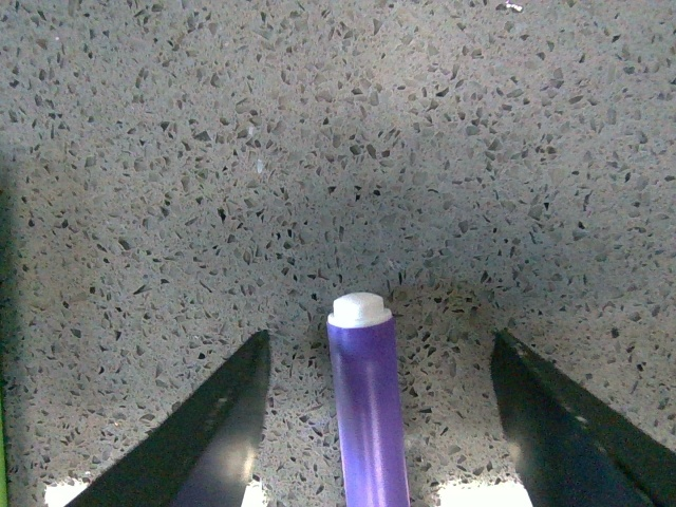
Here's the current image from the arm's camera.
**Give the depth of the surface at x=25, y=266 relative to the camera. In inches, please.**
approximately 4.4in

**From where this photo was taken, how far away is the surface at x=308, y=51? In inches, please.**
approximately 4.1in

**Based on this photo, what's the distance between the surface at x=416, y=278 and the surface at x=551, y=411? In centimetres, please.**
approximately 4.2cm

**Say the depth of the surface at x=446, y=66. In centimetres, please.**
approximately 10.2cm

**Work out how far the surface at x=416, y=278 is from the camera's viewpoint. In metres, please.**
approximately 0.105m

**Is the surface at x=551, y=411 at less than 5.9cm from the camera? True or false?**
false

